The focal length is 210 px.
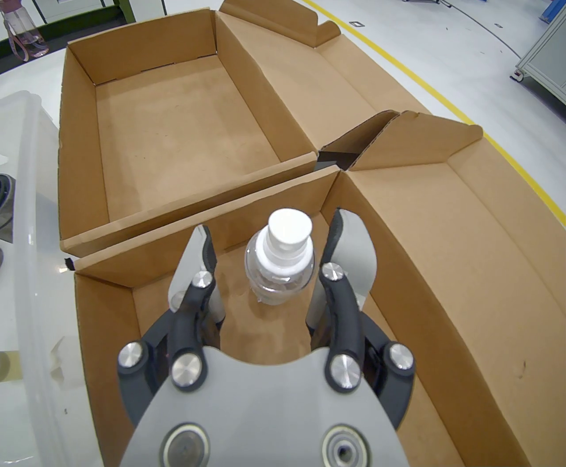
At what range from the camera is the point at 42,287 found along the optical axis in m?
0.196

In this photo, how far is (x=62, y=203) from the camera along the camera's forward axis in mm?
161

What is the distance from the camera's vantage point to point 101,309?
147 millimetres

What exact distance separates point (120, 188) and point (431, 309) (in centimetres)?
32.2

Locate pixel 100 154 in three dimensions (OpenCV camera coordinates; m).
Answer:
(-0.220, -0.091, 0.260)

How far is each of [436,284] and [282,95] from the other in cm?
21.8

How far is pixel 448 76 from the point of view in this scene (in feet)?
5.084

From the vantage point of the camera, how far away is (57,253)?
0.210 metres

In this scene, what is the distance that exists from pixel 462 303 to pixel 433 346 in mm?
39

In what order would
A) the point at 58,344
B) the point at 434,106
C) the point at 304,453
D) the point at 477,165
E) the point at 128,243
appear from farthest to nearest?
the point at 434,106 → the point at 477,165 → the point at 58,344 → the point at 128,243 → the point at 304,453

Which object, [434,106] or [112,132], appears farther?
[434,106]

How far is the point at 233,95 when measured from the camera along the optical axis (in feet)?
1.012

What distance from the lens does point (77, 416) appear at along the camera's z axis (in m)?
0.157

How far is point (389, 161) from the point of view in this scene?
0.641ft

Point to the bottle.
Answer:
[281, 262]

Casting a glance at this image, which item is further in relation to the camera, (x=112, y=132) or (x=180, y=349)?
(x=112, y=132)

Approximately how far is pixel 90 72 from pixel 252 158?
292 mm

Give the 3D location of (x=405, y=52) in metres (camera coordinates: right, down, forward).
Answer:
(1.110, -1.458, 1.644)
